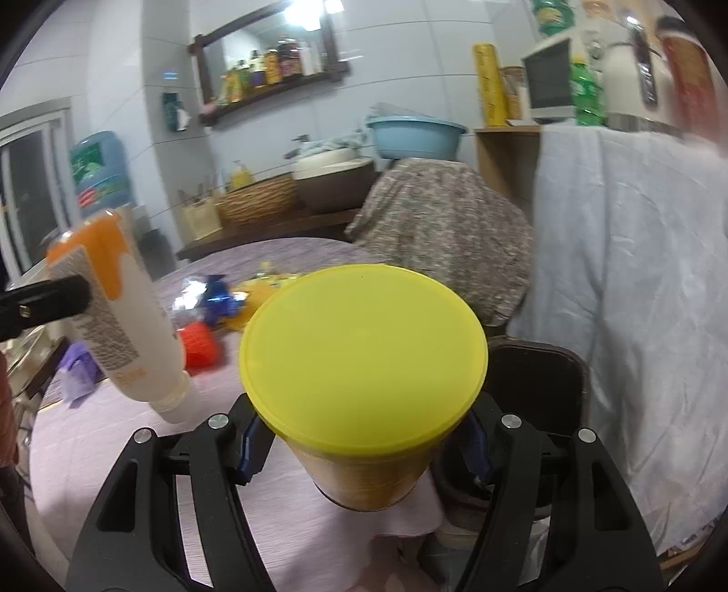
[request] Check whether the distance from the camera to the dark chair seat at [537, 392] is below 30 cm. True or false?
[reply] false
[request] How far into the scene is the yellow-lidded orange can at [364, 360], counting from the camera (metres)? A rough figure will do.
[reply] around 0.07 m
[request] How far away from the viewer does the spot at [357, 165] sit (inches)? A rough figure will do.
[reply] around 30 in
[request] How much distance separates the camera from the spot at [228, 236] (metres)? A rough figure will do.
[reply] around 0.91 m
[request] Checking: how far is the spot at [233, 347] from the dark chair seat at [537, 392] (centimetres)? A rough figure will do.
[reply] around 53 cm
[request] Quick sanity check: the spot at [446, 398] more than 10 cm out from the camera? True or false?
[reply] false
